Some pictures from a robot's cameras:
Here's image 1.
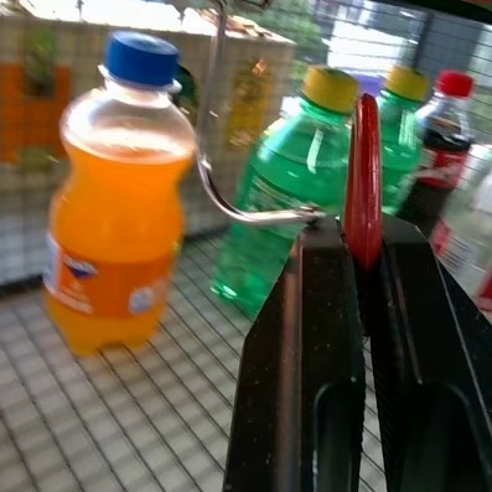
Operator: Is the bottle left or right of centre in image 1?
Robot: left
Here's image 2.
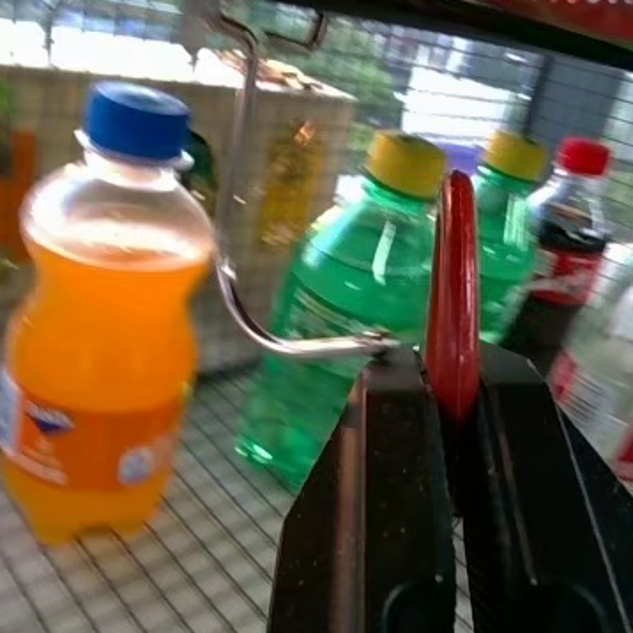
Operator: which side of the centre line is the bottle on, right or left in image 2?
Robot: left
